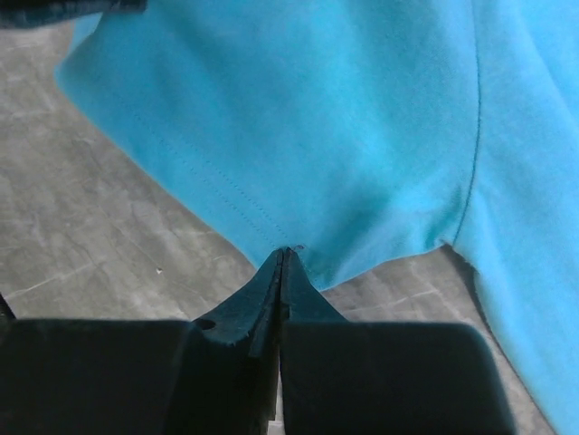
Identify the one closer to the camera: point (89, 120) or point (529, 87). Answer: Point (529, 87)
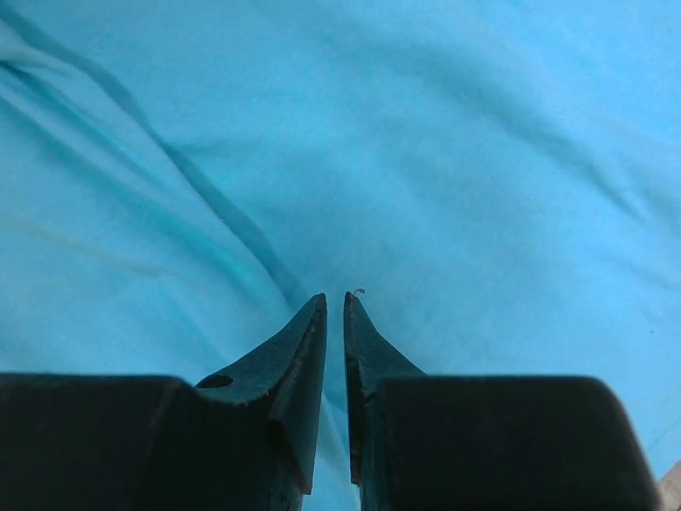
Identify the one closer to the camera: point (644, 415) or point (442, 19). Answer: Point (442, 19)
